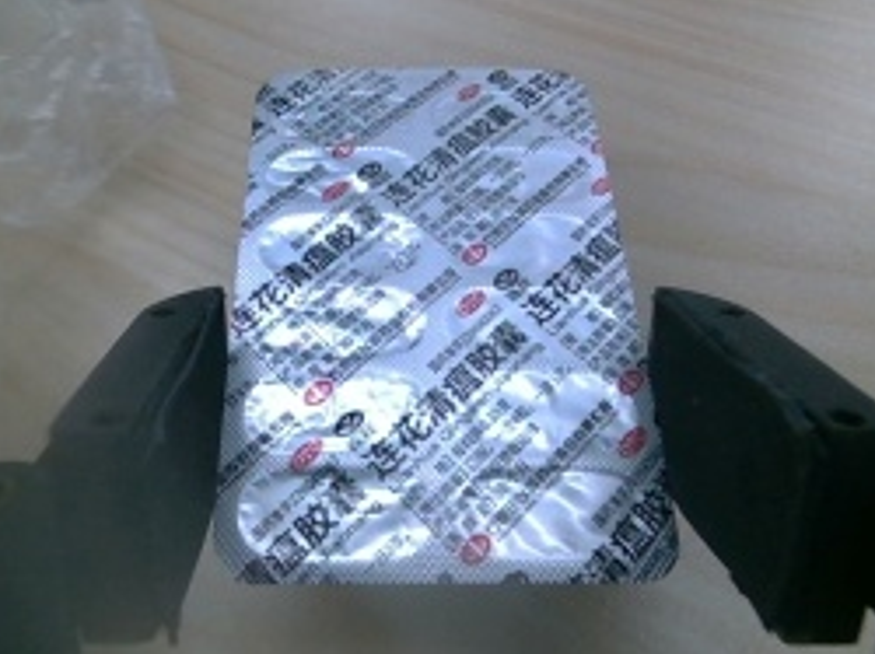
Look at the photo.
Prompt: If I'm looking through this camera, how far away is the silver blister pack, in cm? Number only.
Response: 8.4

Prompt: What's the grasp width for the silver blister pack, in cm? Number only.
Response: 5.0

